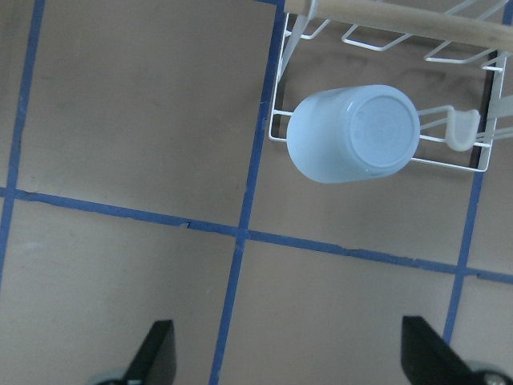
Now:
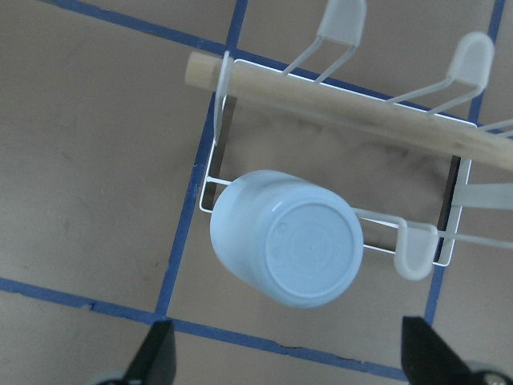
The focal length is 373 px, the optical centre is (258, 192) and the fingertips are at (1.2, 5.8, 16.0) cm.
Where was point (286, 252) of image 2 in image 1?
[364, 134]
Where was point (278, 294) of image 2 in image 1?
[360, 165]
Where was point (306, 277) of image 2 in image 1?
[379, 153]
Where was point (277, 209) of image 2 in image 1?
[356, 102]
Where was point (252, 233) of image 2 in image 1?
[337, 123]
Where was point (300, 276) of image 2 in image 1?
[375, 152]
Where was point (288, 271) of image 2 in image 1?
[366, 148]
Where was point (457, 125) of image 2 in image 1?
[492, 24]
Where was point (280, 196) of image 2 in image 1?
[355, 93]
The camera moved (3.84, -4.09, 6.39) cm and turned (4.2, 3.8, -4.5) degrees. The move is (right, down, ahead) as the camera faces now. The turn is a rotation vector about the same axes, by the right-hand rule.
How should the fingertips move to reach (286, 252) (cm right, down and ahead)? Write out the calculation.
Same point in image 1: (364, 134)
Lens distortion: small
Corrected for the turn = (364, 134) rotated by (-4.2, -3.8, 4.5) degrees = (340, 170)
Disparity in y = 170 - 252 = -82 px
Pixels from centre = 170 - 192 = -22 px
Depth = (focal length * move down - pixels from centre * move ahead) / disparity = (373 * (-4.09) - (-22) * 6.39) / (-82) = (-1525.57 - (-140.58)) / (-82) = -1384.99 / (-82) = 16.9 cm
Right of the camera = (x - centre x) * depth / focal length = (286 - 258) * 16.9 / 373 = 1.3 cm
Down from the camera = (y - centre y) * depth / focal length = (252 - 192) * 16.9 / 373 = 2.7 cm
From the fingertips = (right, down, depth) - fingertips = (1.3, 2.7, 16.9) - (1.2, 5.8, 16.0) = (0.1, -3.1, 0.9) cm
Between the fingers? no
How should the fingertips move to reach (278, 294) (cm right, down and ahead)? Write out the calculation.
Same point in image 1: (360, 165)
Lens distortion: small
Corrected for the turn = (360, 165) rotated by (-4.2, -3.8, 4.5) degrees = (334, 200)
Disparity in y = 200 - 294 = -94 px
Pixels from centre = 200 - 192 = 8 px
Depth = (focal length * move down - pixels from centre * move ahead) / disparity = (373 * (-4.09) - 8 * 6.39) / (-94) = (-1525.57 - 51.12) / (-94) = -1576.69 / (-94) = 16.8 cm
Right of the camera = (x - centre x) * depth / focal length = (278 - 258) * 16.8 / 373 = 0.9 cm
Down from the camera = (y - centre y) * depth / focal length = (294 - 192) * 16.8 / 373 = 4.6 cm
From the fingertips = (right, down, depth) - fingertips = (0.9, 4.6, 16.8) - (1.2, 5.8, 16.0) = (-0.3, -1.2, 0.8) cm
Between the fingers? maybe
